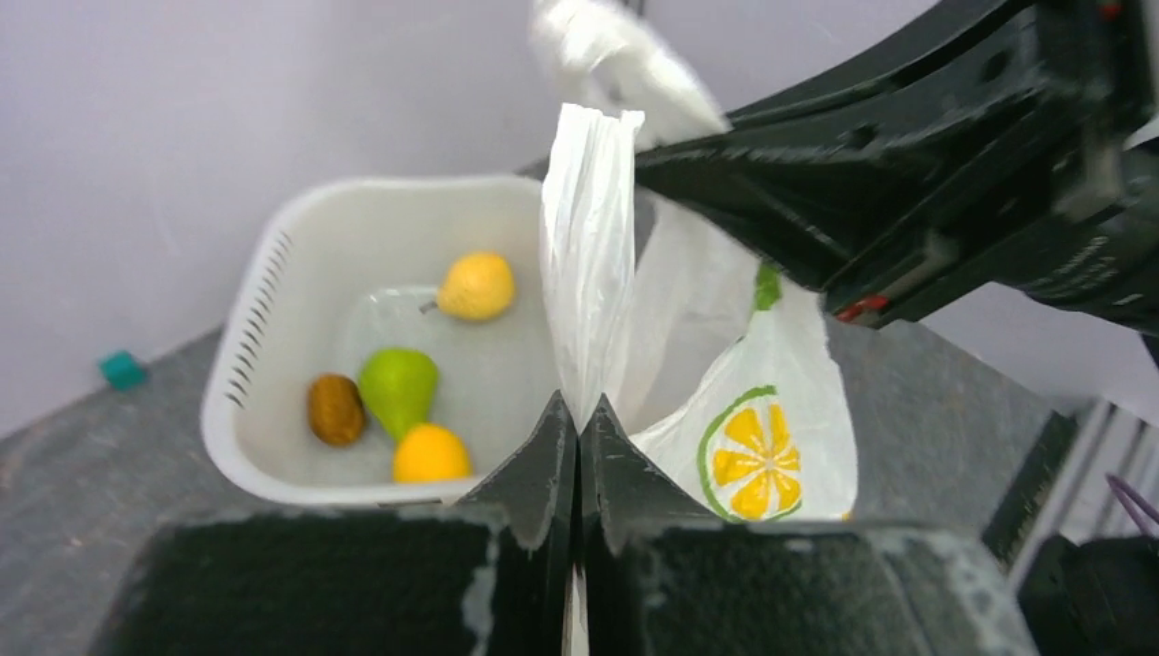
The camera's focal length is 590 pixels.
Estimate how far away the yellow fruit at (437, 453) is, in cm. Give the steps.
Real span ≈ 6.0 cm
Endpoints: (395, 453), (468, 453)
Span in the image = 468 − 395 = 73 px
Distance = focal length × real span ÷ span in the image = 590 × 6.0 ÷ 73 = 48.5 cm
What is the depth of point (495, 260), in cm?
63.6
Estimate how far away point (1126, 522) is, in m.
0.567
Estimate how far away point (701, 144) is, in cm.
18.8
